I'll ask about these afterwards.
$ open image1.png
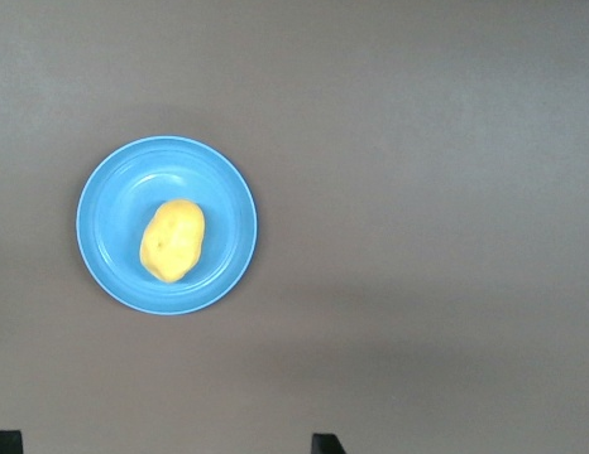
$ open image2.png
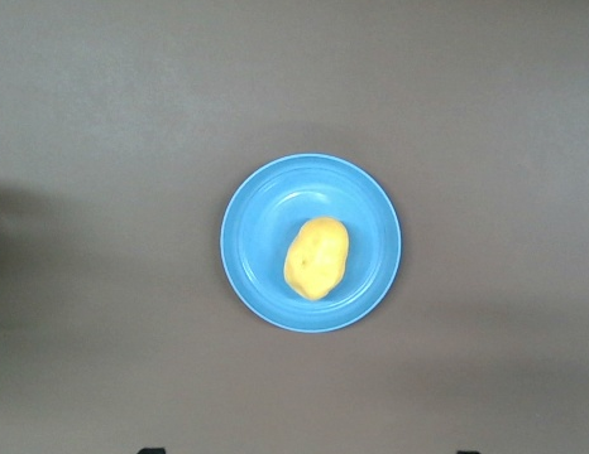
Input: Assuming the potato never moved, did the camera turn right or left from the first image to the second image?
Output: Left.
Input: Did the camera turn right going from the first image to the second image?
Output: No.
